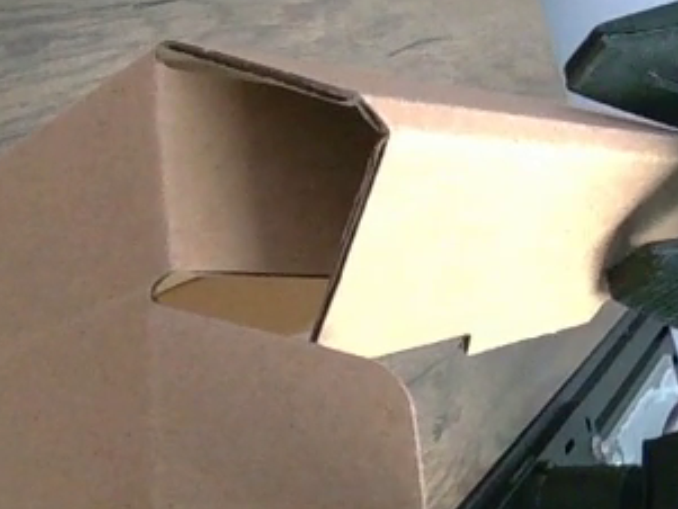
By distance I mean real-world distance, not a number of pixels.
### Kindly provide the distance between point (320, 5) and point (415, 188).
About 0.397 metres.

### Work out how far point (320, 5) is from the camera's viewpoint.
About 0.484 metres.

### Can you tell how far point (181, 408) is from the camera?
About 0.092 metres.

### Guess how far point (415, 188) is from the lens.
About 0.109 metres.

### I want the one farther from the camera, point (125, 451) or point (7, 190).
Point (7, 190).

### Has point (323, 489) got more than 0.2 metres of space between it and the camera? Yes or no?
No.

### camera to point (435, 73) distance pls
About 0.566 metres.

